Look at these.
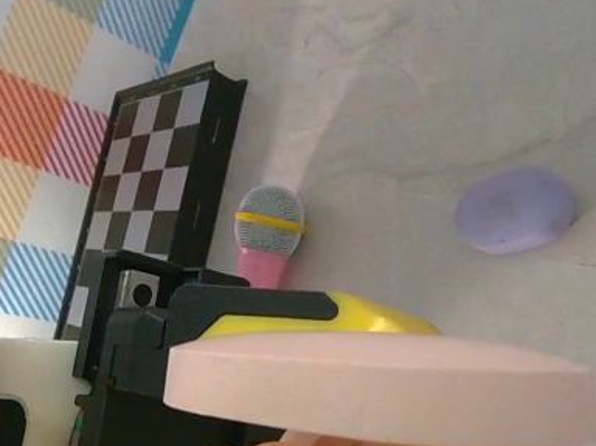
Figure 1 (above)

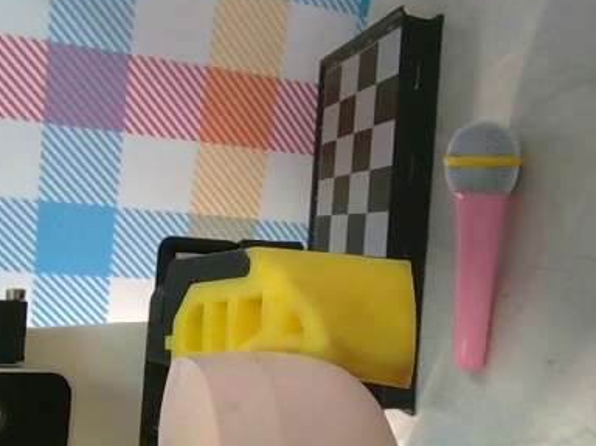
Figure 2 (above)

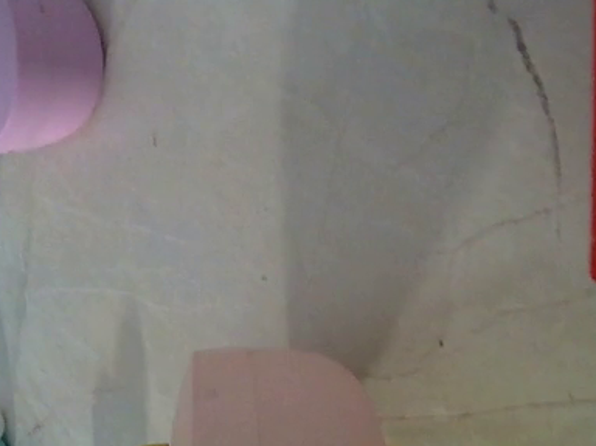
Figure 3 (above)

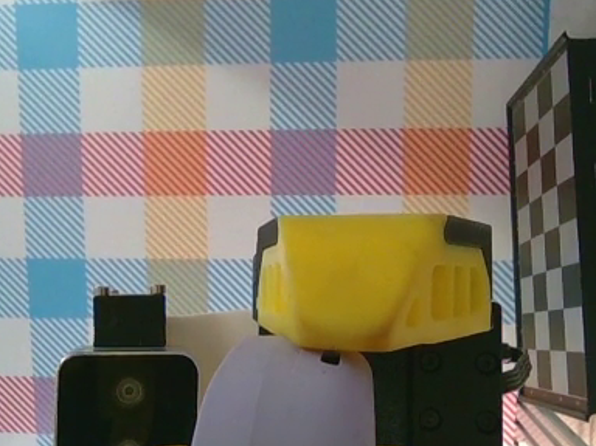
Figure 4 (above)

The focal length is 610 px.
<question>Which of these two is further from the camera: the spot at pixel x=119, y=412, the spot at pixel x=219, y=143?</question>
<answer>The spot at pixel x=219, y=143.</answer>
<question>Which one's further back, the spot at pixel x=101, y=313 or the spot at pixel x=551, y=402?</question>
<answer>The spot at pixel x=551, y=402.</answer>
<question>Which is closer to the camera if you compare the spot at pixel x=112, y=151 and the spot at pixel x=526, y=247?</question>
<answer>The spot at pixel x=526, y=247.</answer>
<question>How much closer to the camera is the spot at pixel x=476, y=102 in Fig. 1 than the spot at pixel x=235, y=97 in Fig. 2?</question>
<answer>33.6 centimeters.</answer>
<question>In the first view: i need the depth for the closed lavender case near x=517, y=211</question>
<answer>Approximately 32.1 centimeters.</answer>
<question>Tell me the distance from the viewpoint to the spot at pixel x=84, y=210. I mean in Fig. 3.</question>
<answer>Approximately 16.0 centimeters.</answer>
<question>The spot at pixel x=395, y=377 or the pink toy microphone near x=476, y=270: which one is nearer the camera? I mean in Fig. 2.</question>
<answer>The spot at pixel x=395, y=377.</answer>
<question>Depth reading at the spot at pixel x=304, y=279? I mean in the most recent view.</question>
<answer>Approximately 10.8 centimeters.</answer>
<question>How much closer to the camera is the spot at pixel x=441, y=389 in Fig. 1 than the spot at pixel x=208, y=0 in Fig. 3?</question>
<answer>6.0 centimeters.</answer>
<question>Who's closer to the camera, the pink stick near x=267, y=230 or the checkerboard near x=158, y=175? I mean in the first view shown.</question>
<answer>The pink stick.</answer>
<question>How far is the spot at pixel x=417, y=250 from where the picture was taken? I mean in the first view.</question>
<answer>Approximately 39.0 centimeters.</answer>
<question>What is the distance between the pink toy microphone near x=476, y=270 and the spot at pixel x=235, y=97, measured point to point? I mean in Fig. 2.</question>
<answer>Approximately 39.6 centimeters.</answer>
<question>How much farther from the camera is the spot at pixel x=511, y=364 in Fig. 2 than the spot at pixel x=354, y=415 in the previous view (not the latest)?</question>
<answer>35.8 centimeters.</answer>
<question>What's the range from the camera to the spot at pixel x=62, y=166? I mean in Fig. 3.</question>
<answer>Approximately 16.3 centimeters.</answer>
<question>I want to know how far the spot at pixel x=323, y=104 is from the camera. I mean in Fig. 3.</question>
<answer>Approximately 10.7 centimeters.</answer>
